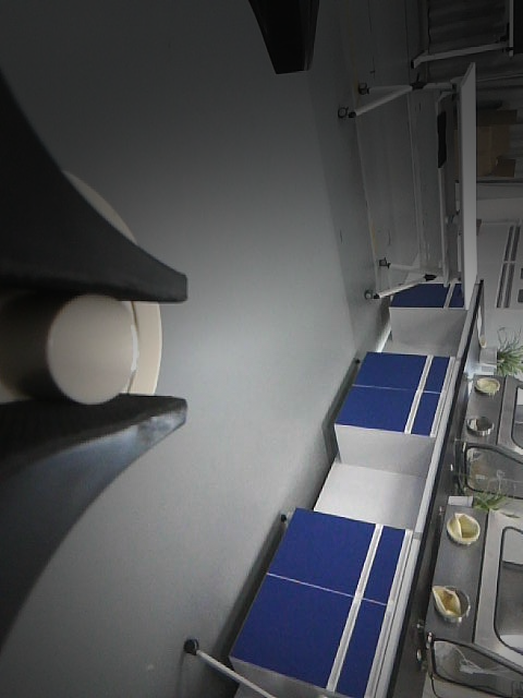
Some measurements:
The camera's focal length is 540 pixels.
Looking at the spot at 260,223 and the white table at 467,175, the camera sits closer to the spot at 260,223.
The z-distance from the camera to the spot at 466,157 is 3.33 m.
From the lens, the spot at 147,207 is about 1.72 m away.
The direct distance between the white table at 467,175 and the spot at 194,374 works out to 2.40 m.
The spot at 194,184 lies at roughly 1.95 m from the camera.
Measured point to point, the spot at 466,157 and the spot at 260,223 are 1.64 m apart.
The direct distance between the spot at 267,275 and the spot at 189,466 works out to 0.97 m.
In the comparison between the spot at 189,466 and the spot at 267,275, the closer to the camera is the spot at 189,466.
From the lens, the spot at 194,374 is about 2.01 m away.
